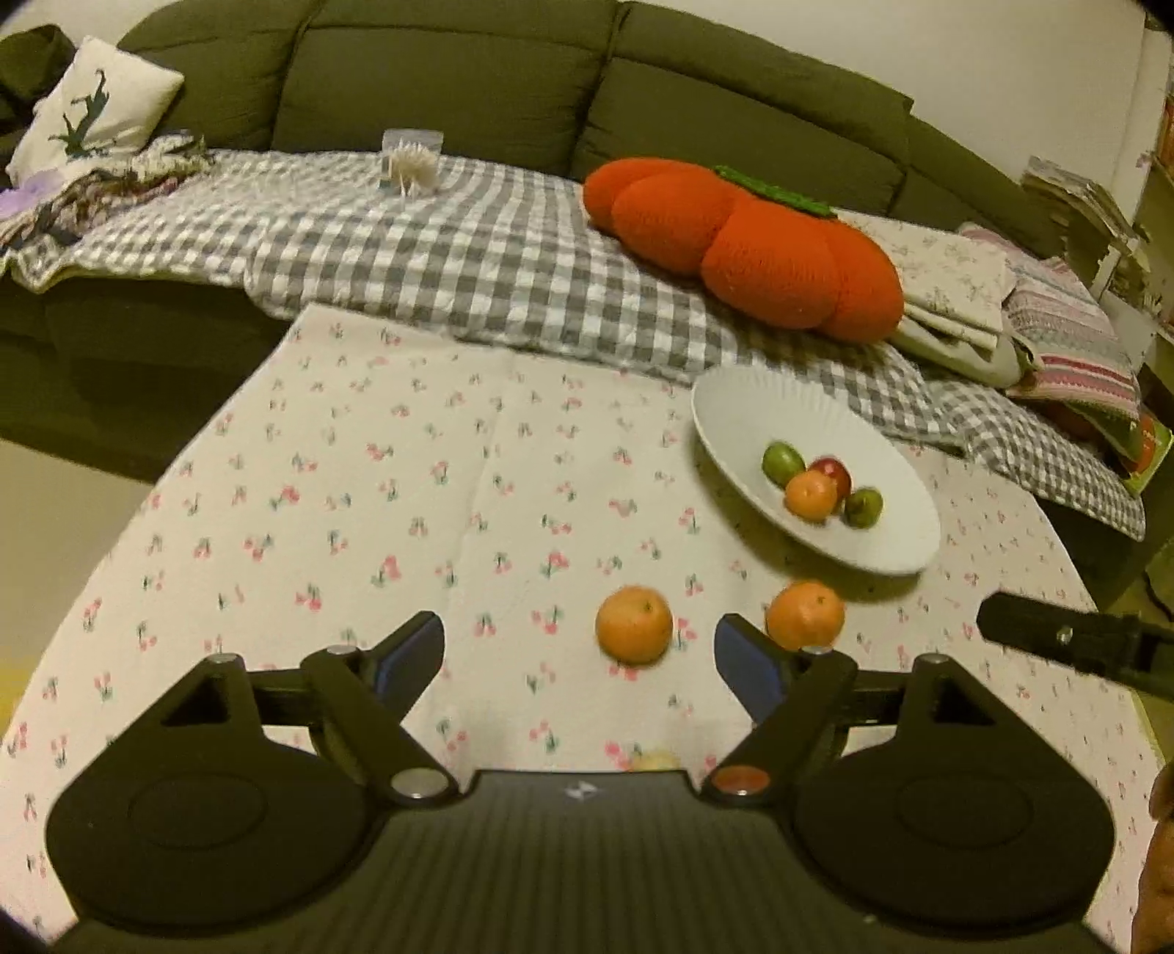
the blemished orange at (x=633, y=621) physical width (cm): 3.5
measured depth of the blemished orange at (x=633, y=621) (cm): 23.7
